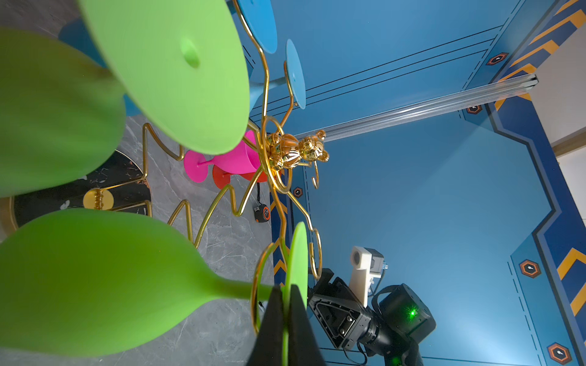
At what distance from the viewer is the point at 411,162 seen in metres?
0.76

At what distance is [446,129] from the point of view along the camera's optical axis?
0.74 m

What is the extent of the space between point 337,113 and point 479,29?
409 mm

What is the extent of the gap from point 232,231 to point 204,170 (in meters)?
0.18

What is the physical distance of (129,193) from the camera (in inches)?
12.70

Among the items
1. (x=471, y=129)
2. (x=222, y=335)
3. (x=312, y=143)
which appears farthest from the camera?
(x=471, y=129)

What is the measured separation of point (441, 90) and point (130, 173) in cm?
91.1

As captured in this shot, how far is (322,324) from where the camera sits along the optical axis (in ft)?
1.03

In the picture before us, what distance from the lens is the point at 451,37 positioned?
516mm

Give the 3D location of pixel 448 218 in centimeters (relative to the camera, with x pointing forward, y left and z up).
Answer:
(68.6, -54.5, -12.3)

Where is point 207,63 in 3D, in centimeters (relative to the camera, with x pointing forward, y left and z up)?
(8.7, 3.3, 4.6)

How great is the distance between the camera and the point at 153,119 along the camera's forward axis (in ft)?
0.20

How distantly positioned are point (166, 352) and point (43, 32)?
489mm

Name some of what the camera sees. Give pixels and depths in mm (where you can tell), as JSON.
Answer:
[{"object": "green wine glass", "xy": [95, 278]}, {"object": "rack", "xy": [285, 152], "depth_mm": 180}]

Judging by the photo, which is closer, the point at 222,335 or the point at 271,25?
the point at 271,25

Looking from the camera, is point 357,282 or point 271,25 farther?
point 357,282

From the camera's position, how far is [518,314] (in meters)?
0.58

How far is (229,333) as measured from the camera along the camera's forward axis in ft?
1.69
